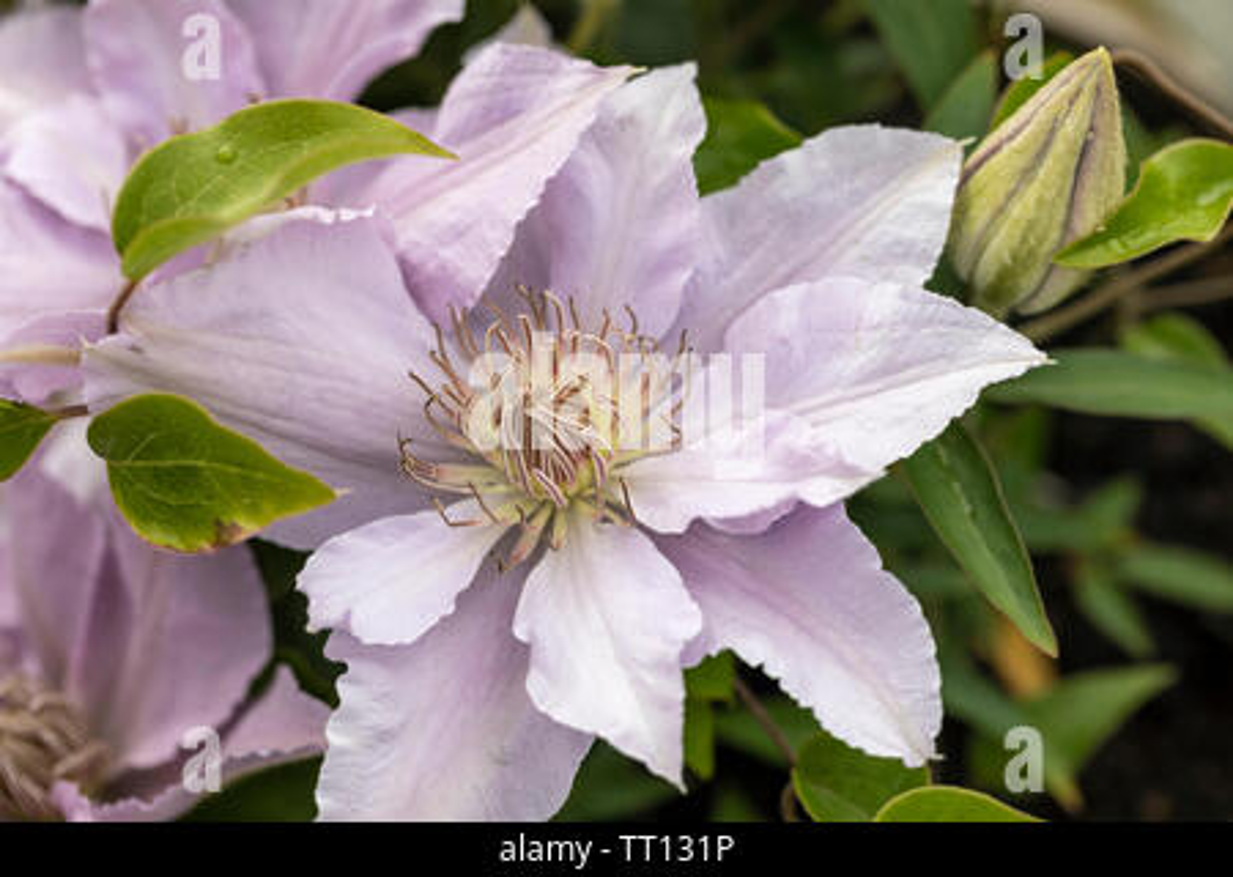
distance between the light purple petal near (291, 363) and the flower center near (546, 415): 3.8 cm
the flower bud near (1039, 190) real width: 2.2 cm
point-to-point distance the small green leaflet near (245, 174)–the flower bud near (1039, 190): 11.8 cm
the flower center near (546, 415) measured width: 4.5 cm
